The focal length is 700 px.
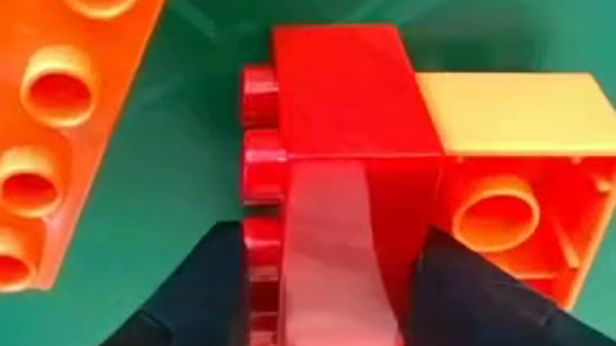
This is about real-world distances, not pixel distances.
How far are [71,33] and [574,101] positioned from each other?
7.0cm

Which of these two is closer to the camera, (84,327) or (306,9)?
(306,9)

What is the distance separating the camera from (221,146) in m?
0.116

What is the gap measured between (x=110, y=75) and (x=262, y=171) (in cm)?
2.2

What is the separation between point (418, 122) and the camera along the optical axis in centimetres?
9.1

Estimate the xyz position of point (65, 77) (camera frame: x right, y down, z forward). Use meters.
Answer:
(-0.028, -0.011, 0.079)

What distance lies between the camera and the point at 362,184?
0.088 metres

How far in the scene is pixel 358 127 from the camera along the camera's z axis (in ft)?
0.293

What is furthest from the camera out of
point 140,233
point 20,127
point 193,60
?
point 140,233

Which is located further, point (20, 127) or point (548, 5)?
point (548, 5)

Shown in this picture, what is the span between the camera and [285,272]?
9.5cm

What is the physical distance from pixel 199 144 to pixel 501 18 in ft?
0.170

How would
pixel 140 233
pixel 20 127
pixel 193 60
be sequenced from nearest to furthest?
pixel 20 127
pixel 193 60
pixel 140 233

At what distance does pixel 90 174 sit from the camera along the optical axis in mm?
91

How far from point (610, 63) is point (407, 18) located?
3.6 cm

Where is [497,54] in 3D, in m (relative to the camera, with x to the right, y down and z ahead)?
(0.030, -0.019, 0.112)

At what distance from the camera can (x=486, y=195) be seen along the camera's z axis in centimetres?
9.7

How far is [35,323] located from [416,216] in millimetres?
86

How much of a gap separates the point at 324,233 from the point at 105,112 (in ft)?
0.105

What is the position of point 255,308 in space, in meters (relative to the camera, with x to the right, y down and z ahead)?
(-0.008, 0.019, 0.100)

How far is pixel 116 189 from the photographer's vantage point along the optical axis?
11.9cm

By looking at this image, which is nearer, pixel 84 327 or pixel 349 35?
pixel 349 35

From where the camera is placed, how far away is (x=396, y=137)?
8.9 cm
